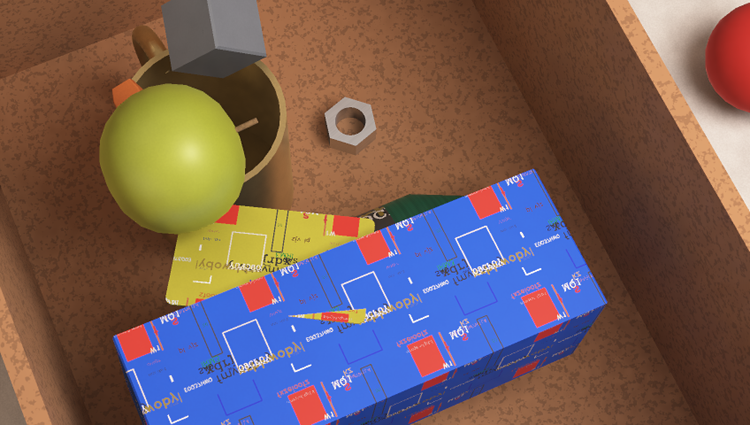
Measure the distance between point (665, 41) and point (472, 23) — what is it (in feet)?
0.363

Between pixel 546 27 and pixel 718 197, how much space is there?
0.156 metres

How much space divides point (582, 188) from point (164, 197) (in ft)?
0.849

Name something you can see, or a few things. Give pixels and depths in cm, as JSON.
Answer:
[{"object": "nut", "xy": [350, 112], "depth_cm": 75.3}, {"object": "box", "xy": [417, 338], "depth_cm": 58.7}]

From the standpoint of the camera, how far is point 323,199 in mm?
742

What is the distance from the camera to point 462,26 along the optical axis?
781mm

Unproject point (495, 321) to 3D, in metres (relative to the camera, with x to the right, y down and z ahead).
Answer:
(0.052, 0.047, 0.593)

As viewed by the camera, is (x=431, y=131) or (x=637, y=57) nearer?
(x=637, y=57)

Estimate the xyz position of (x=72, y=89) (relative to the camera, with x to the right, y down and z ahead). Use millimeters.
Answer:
(-168, -68, 762)

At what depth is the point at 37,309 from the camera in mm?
661

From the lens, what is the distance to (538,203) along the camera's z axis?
61.7 centimetres

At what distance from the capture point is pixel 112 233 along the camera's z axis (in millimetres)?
733

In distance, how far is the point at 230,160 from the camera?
0.573 meters

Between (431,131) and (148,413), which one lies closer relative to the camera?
(148,413)

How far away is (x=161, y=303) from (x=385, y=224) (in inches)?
5.12

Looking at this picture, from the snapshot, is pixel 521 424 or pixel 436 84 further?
pixel 436 84

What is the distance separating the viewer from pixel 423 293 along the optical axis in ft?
1.954

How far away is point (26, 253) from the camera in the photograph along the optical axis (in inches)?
28.67
